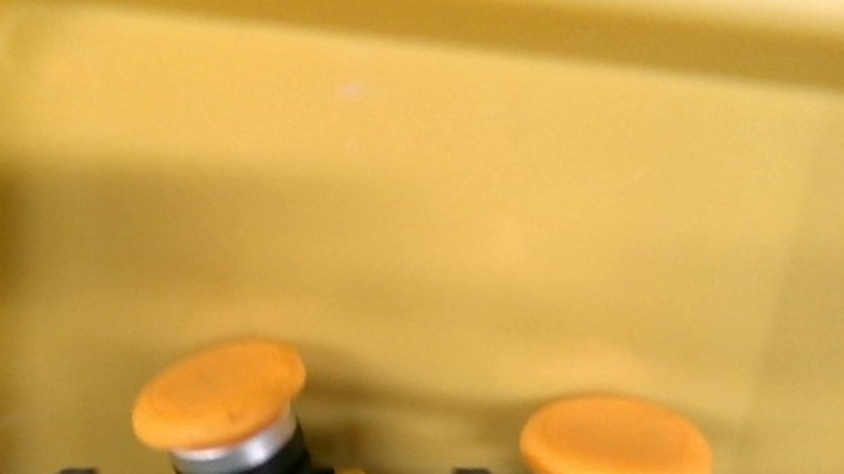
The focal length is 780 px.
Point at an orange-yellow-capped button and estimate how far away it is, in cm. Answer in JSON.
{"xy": [621, 455], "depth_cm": 16.0}
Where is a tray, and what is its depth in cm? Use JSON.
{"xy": [501, 159], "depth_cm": 17.4}
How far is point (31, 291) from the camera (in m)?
0.19
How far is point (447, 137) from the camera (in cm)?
17.4
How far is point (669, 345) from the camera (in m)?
0.18
